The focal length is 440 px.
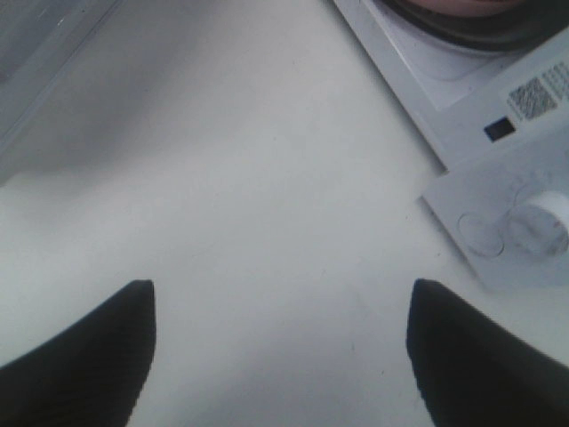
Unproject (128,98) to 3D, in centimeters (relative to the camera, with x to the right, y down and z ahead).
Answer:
(-11.4, -7.2, 32.7)

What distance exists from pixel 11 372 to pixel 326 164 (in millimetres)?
300

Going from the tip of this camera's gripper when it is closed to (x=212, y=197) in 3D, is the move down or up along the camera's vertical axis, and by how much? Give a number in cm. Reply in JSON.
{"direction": "up", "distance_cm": 3.1}

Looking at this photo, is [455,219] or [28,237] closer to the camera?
[28,237]

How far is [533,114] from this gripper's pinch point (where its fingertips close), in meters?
0.195

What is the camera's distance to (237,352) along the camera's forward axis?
30.0 centimetres

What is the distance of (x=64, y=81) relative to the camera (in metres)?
0.318

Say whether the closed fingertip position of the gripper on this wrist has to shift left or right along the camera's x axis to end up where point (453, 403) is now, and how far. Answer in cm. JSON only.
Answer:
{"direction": "right", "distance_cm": 3.6}

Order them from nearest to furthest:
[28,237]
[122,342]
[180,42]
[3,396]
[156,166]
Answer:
1. [3,396]
2. [122,342]
3. [28,237]
4. [156,166]
5. [180,42]

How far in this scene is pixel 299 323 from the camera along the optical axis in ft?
1.039

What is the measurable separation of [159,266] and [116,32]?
7.09 inches

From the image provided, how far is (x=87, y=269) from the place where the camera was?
28.9 centimetres

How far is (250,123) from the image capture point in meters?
0.349

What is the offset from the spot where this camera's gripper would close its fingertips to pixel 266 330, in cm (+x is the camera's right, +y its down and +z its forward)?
(-1.3, 6.2, 18.8)

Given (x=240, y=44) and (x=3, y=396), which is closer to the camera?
(x=3, y=396)

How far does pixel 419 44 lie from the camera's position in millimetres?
362

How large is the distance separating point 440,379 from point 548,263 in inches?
8.78

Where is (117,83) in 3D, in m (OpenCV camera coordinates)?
(-0.122, -0.083, 0.328)

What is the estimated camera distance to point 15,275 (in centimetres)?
27.8

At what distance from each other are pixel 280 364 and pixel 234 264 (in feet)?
0.245

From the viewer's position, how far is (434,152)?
1.270 feet

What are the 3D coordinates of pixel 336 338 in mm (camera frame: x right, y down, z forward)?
(37, 102, 321)

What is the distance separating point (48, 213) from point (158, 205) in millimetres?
69

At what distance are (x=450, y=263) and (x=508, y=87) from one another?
16.4cm

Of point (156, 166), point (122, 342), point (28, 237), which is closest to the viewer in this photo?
point (122, 342)

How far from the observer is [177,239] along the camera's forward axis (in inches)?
12.17

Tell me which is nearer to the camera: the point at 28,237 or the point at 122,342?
the point at 122,342
